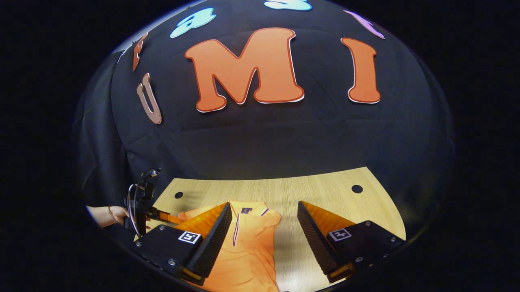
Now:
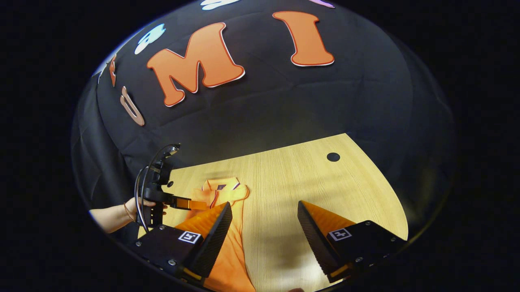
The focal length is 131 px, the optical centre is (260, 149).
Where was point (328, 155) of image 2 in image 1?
[352, 187]
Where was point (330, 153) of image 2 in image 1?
[354, 186]
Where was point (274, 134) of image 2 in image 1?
[308, 162]
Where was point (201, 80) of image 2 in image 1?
[252, 91]
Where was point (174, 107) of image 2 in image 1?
[208, 114]
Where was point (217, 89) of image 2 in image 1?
[267, 106]
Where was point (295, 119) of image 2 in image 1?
[332, 150]
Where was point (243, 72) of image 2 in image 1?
[302, 95]
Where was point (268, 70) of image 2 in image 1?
[325, 100]
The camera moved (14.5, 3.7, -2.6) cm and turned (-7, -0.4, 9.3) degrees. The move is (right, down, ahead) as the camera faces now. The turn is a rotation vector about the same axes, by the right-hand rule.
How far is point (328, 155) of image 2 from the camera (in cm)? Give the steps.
Match in image 1: (352, 187)
Lens distortion: too large to triangulate
Depth by eye ≈ 46.7 cm
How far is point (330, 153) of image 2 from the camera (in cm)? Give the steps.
Match in image 1: (354, 186)
Lens distortion: too large to triangulate
Depth by eye ≈ 47.1 cm
